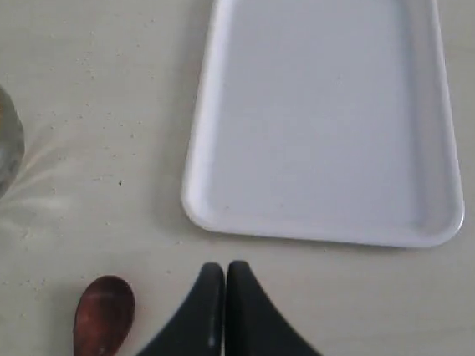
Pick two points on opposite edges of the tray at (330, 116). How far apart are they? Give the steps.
Real size ≈ 21.0 cm
Edge pixels: (193, 123), (452, 123)
Size in the image = 452 − 193 = 259 px
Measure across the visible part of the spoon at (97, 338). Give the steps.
Real size ≈ 3.3 cm
Edge pixels: (73, 335), (123, 342)
Size in the image = √((123 − 73)² + (342 − 335)²) = 50 px
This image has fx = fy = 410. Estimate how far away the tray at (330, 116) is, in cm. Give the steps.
Distance = focal length × real size / size in the image = 410 × 21.0 / 259 = 33.2 cm
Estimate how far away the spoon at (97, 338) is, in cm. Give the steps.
Distance = focal length × real size / size in the image = 410 × 3.3 / 50 = 27.1 cm
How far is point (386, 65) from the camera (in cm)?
36.6
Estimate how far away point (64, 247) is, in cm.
32.0
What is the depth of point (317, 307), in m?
0.279
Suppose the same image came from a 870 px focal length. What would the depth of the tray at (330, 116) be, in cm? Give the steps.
Distance = focal length × real size / size in the image = 870 × 21.0 / 259 = 70.5 cm
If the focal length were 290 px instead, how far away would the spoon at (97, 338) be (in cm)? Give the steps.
Distance = focal length × real size / size in the image = 290 × 3.3 / 50 = 19.1 cm
